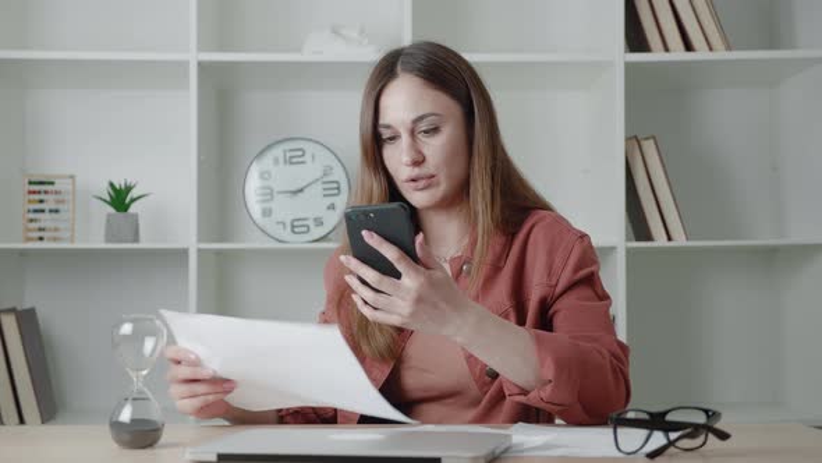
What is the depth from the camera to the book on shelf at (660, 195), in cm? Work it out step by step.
Opposite edges: (646, 137), (680, 241)
Actual span across the view ≈ 28.6 cm
Span in the image = √((680 − 646)² + (241 − 137)²) = 109 px
Focal length ≈ 1010 px
Depth = focal length × actual span / span in the image = 1010 × 28.6 / 109 = 265.0 cm
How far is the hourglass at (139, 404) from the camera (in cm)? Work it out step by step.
Opposite edges: (137, 315), (136, 449)
Actual span across the view ≈ 16.4 cm
Span in the image = √((137 − 136)² + (449 − 315)²) = 134 px
Depth = focal length × actual span / span in the image = 1010 × 16.4 / 134 = 123.6 cm
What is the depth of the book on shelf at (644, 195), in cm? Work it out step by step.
Opposite edges: (629, 137), (659, 242)
Actual span across the view ≈ 28.4 cm
Span in the image = √((659 − 629)² + (242 − 137)²) = 109 px
Depth = focal length × actual span / span in the image = 1010 × 28.4 / 109 = 263.2 cm
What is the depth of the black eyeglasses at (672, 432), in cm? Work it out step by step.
Opposite edges: (613, 441), (731, 434)
Actual span across the view ≈ 13.6 cm
Span in the image = √((731 − 613)² + (441 − 434)²) = 118 px
Depth = focal length × actual span / span in the image = 1010 × 13.6 / 118 = 116.4 cm
